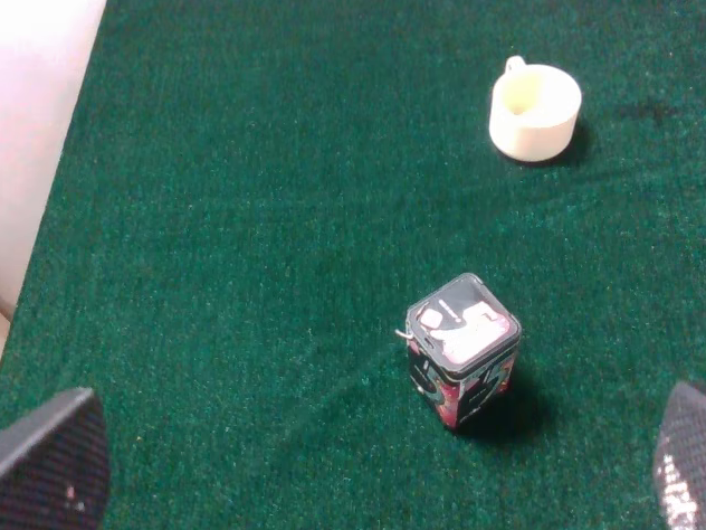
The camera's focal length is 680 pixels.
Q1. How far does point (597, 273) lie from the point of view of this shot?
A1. 41.5 cm

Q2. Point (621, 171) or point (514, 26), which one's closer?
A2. point (621, 171)

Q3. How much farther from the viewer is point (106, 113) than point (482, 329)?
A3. 22.1 cm

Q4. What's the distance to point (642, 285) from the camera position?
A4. 40.7 cm

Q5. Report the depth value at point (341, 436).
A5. 37.7 cm

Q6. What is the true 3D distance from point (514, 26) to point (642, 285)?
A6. 24.4 cm

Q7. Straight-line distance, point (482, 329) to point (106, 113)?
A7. 36.7 cm

